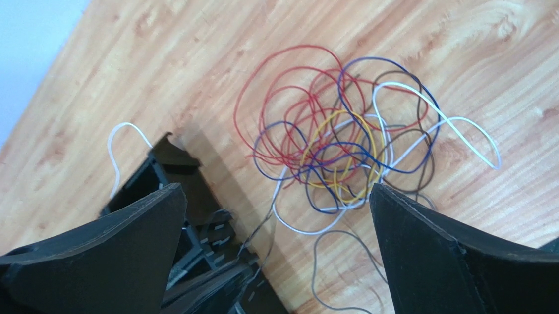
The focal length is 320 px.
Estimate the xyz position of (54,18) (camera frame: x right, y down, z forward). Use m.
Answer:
(-0.409, -0.252, 0.573)

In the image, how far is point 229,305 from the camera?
0.220m

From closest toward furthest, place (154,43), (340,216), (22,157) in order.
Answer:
1. (340,216)
2. (154,43)
3. (22,157)

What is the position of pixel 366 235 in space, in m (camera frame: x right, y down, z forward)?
(0.094, 0.084, 0.343)

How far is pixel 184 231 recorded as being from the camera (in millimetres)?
355

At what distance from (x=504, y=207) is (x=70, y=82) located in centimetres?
70.9

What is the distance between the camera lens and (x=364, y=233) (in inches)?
13.58

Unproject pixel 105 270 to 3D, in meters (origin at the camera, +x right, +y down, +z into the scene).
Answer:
(-0.046, 0.030, 0.083)

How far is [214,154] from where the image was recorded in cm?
44.1

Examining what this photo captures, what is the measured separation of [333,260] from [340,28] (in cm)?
26.3

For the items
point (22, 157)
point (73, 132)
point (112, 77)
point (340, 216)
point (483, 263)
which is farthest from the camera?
point (22, 157)

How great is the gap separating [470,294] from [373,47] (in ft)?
1.039

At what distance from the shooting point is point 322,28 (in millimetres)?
372

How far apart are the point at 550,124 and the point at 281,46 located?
0.933 feet

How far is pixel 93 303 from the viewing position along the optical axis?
7.8 cm

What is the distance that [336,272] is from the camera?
1.175 feet

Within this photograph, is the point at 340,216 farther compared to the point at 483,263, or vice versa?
the point at 340,216

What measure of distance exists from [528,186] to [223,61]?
1.214ft

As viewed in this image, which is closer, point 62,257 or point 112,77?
point 62,257

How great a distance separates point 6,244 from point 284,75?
2.476 feet

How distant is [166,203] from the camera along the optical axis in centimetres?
12.8

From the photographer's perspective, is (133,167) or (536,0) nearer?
(536,0)

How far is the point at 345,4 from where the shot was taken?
14.17 inches
